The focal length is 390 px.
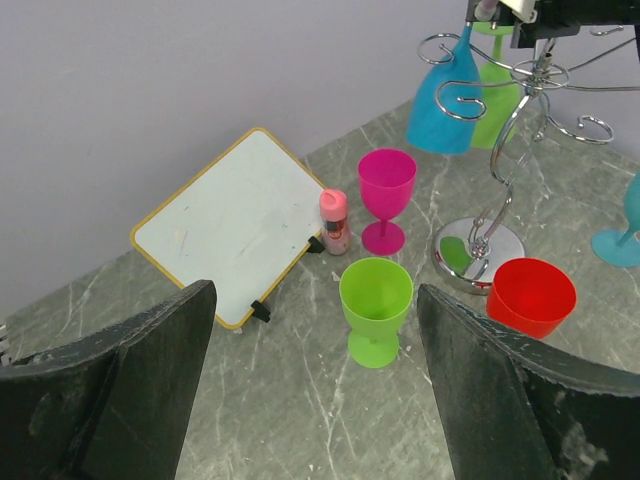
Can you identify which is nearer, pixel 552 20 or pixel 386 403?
pixel 552 20

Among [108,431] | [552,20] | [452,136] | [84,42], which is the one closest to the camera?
[108,431]

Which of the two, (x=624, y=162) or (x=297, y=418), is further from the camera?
(x=624, y=162)

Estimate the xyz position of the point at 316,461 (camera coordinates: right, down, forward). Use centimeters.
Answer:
(-0.3, 27.6, 49.1)

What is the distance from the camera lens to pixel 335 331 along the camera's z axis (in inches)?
23.38

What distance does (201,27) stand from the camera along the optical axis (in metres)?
0.55

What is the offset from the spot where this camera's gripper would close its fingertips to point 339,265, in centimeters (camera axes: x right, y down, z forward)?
(3.3, 2.0, 51.6)

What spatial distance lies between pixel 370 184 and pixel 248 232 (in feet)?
0.70

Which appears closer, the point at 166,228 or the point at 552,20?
the point at 552,20

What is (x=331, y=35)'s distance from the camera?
0.69m

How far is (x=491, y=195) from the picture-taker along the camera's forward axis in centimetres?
72.3

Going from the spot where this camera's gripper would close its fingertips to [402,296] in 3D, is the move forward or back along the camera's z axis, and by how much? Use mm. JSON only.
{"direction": "forward", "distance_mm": 323}

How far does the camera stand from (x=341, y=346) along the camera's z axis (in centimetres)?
57.9

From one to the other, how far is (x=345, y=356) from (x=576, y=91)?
73.5 cm

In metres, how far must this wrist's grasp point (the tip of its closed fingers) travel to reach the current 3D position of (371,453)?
0.43

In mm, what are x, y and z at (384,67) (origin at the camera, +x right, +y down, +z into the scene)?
(136, -364, 810)

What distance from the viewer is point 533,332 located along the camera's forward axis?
1.360ft

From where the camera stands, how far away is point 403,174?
58.4 centimetres

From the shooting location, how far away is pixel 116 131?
1.905 ft

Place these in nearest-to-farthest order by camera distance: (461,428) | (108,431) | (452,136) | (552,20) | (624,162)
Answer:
1. (108,431)
2. (461,428)
3. (552,20)
4. (452,136)
5. (624,162)

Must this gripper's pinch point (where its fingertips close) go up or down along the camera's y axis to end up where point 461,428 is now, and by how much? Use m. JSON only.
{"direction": "down", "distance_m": 0.032}

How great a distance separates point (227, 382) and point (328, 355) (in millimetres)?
151

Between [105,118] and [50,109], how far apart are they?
0.220 ft

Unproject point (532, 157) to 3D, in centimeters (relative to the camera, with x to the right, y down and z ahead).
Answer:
(42.5, -17.0, 77.3)

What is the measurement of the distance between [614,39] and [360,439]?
819mm

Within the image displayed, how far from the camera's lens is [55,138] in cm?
53.9

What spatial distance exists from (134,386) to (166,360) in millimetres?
18
